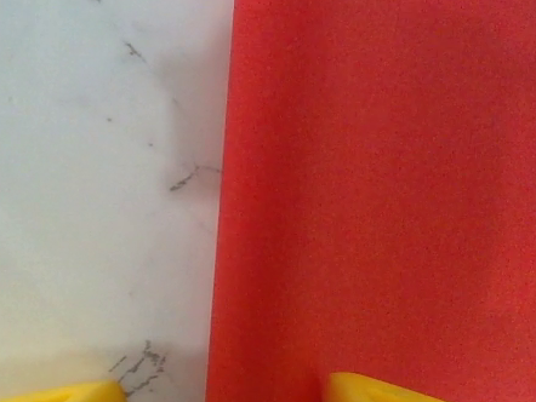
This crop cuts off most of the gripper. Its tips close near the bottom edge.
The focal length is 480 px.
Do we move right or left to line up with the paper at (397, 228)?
right

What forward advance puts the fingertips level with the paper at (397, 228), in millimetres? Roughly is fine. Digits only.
17

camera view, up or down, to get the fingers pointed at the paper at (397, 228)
up

